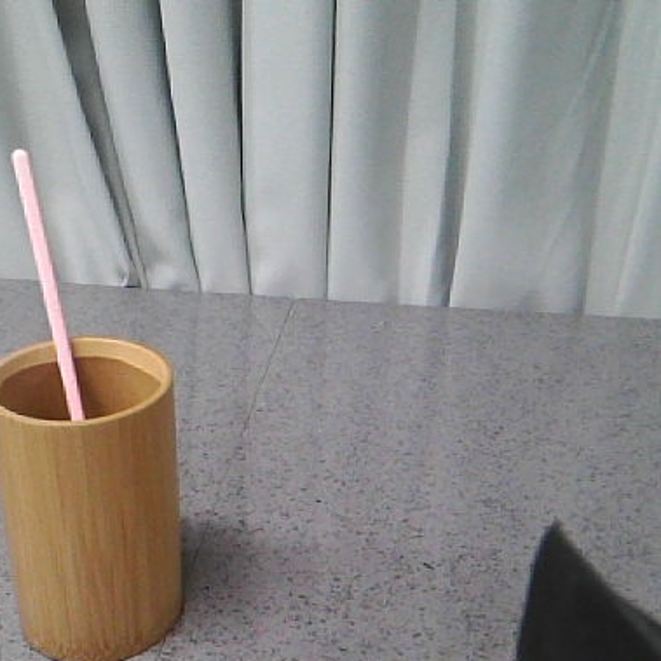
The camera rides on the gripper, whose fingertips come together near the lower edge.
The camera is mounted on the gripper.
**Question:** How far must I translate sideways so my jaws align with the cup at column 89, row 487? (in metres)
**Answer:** left by 0.065 m

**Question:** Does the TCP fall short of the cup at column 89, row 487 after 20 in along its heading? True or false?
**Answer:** false

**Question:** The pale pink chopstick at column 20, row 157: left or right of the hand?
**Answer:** left

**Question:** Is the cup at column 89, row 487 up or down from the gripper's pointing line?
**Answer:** down

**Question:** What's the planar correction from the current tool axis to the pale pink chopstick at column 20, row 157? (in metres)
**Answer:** left by 0.103 m; up by 0.036 m

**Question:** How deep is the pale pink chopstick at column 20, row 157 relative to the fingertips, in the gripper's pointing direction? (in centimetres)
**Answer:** 30.5 cm

